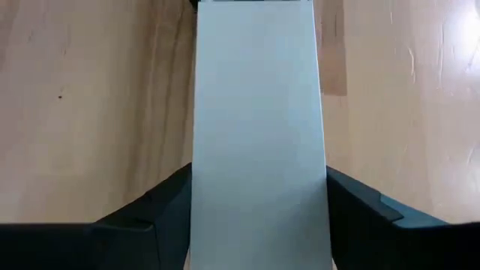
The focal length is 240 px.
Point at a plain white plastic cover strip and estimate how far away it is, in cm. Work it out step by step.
Location: (260, 207)
Endpoints: (194, 135), (322, 135)
Size in the image = 322 − 194 = 128 px
True size ≈ 4.7 cm
Depth = focal length × true size ÷ size in the image = 240 × 4.7 ÷ 128 = 8.8 cm
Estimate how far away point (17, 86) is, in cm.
14.2
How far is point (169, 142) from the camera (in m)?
0.139
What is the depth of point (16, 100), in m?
0.140
